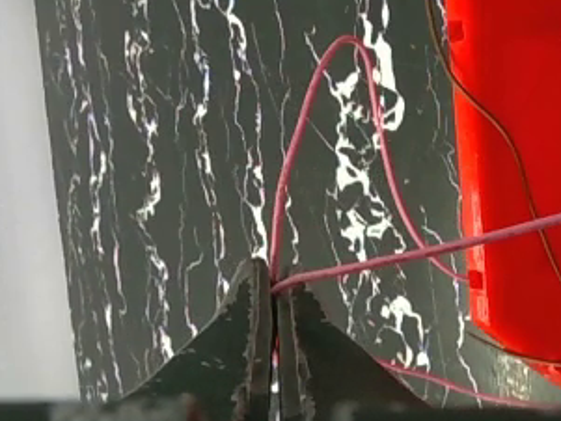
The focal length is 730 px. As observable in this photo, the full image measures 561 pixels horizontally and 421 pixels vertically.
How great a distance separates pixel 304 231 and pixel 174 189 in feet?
0.55

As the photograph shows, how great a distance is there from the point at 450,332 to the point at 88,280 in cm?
49.5

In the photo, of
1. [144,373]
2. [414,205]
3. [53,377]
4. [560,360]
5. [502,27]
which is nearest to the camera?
[144,373]

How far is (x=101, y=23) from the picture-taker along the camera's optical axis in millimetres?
660

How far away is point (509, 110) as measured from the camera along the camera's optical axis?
258 mm

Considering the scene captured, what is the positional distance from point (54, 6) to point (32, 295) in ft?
1.15

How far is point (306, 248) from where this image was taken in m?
0.47

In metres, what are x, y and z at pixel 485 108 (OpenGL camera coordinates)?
(0.071, 0.035, -0.250)

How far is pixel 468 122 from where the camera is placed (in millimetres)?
253

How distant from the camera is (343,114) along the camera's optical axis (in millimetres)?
421

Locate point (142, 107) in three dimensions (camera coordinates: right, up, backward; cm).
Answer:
(-11.7, 8.8, -62.0)

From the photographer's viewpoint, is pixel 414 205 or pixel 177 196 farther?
pixel 177 196

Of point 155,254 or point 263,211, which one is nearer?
point 263,211

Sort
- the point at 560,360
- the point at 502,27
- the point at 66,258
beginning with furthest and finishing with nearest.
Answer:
the point at 66,258
the point at 560,360
the point at 502,27

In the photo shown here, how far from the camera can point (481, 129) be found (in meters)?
0.25

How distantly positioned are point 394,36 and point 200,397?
327 millimetres

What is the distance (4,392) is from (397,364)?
2.884ft

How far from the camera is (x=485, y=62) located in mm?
251

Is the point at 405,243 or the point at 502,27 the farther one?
the point at 405,243

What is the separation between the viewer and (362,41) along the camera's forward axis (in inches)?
15.68

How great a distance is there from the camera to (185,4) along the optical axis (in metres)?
0.54

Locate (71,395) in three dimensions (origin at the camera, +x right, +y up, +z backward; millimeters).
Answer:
(-248, -220, -877)

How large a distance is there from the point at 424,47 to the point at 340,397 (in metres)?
0.31
